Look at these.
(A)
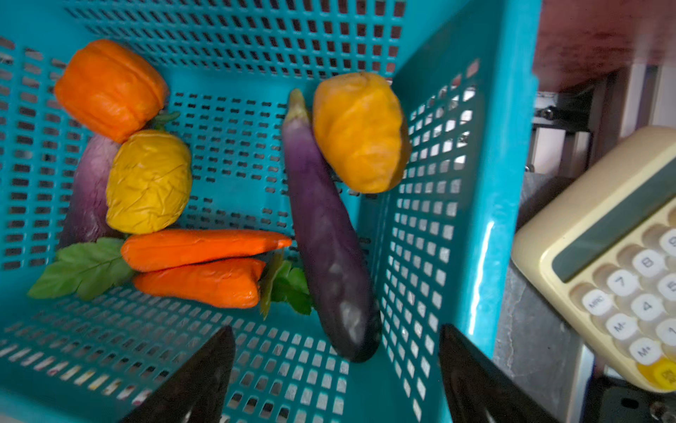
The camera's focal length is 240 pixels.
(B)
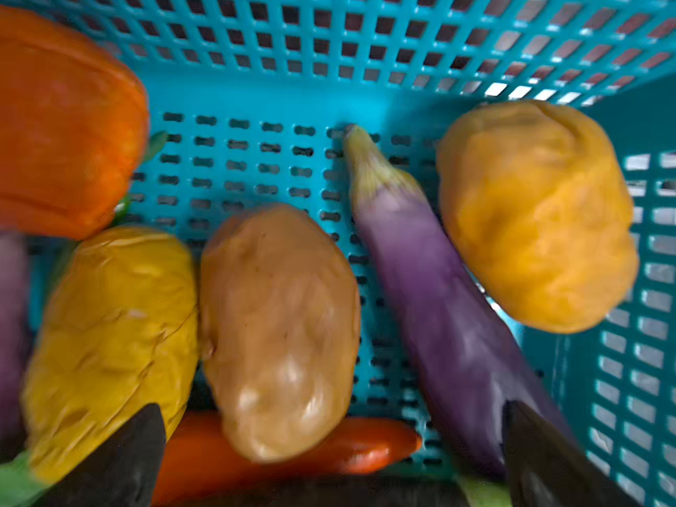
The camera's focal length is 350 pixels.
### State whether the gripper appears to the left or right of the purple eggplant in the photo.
left

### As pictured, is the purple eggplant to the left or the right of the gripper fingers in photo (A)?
left

